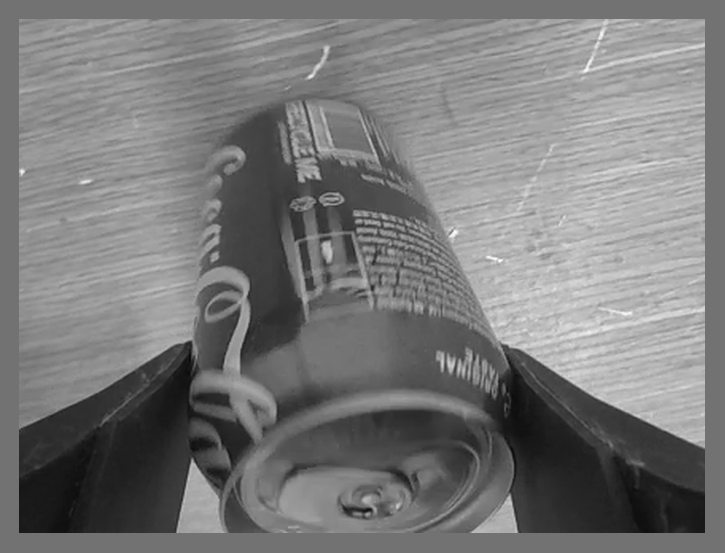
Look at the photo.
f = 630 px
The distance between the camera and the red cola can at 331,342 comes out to 0.112 metres.
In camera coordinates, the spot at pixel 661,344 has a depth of 0.226 metres.
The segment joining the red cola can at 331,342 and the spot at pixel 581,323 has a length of 0.140 metres.
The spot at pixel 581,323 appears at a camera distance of 0.224 metres.
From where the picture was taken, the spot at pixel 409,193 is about 0.157 metres away.
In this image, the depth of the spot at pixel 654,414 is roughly 0.232 metres.
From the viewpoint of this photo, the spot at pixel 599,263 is 0.220 metres away.
